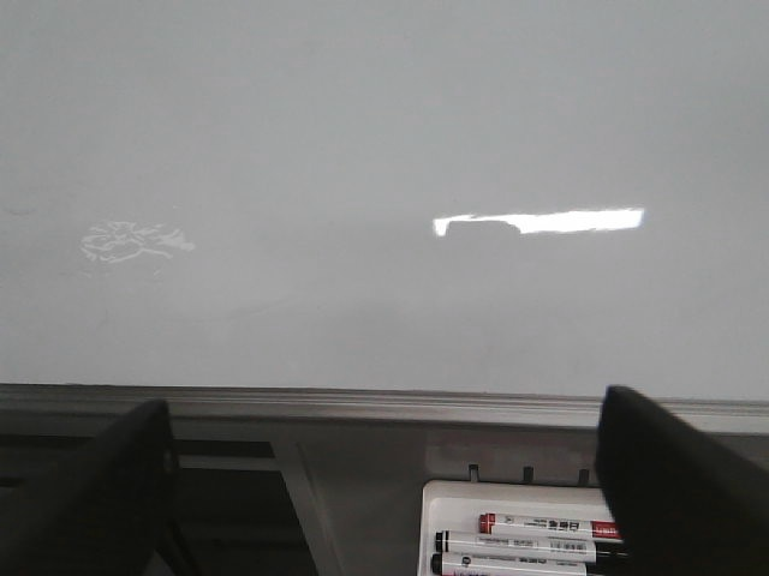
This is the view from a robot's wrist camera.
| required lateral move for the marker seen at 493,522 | Right |
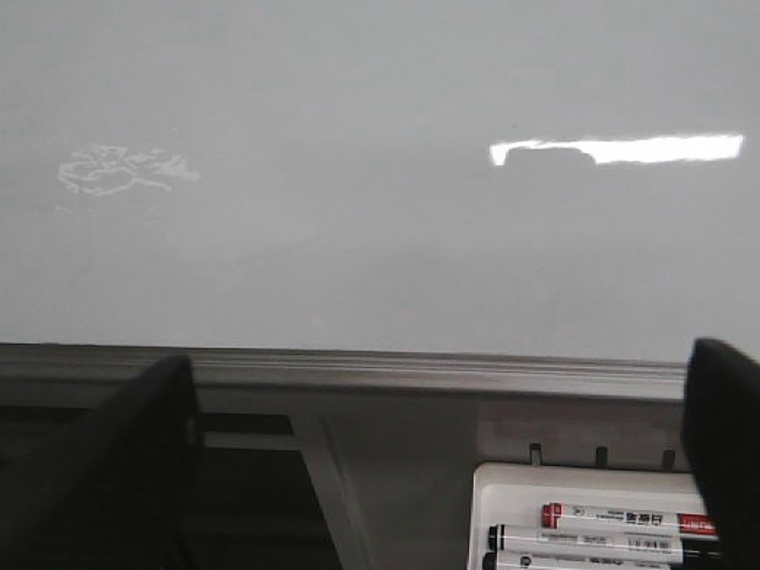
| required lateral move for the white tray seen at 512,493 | Right |
